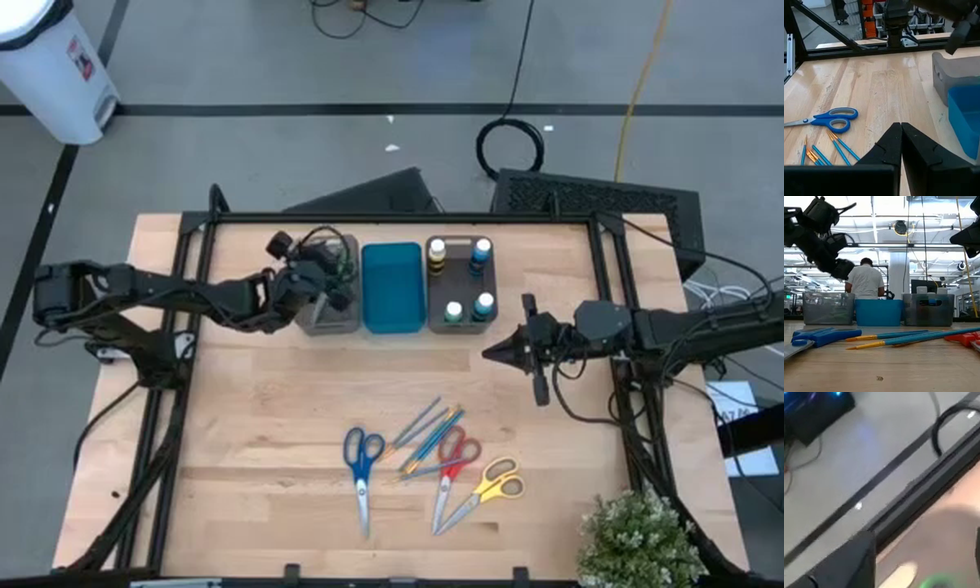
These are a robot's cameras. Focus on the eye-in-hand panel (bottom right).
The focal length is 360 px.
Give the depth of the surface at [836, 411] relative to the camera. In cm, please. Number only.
238.7
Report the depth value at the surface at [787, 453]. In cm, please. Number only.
241.5
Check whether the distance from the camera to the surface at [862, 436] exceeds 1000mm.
Yes
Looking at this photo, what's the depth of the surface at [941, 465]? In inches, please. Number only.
12.6
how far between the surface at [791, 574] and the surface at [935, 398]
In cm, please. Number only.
123.4
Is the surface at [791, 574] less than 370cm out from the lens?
Yes
